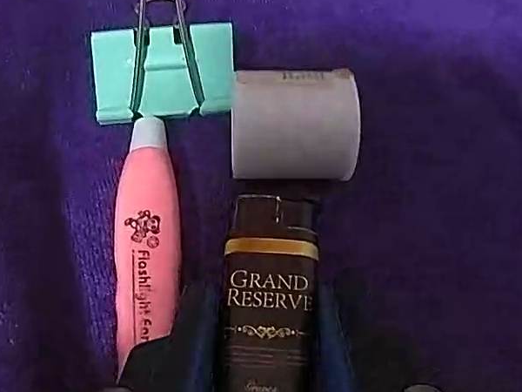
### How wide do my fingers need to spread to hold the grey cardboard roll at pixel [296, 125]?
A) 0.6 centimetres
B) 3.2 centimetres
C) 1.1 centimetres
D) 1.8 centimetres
B)

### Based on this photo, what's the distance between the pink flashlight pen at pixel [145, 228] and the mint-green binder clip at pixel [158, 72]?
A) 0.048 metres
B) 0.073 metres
A)

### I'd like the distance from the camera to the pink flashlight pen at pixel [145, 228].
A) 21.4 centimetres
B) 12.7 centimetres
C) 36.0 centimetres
B)

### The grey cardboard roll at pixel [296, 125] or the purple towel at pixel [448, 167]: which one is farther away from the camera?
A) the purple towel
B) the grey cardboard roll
A)

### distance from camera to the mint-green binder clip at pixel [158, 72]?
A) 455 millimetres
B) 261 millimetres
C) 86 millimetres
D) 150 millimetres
D)

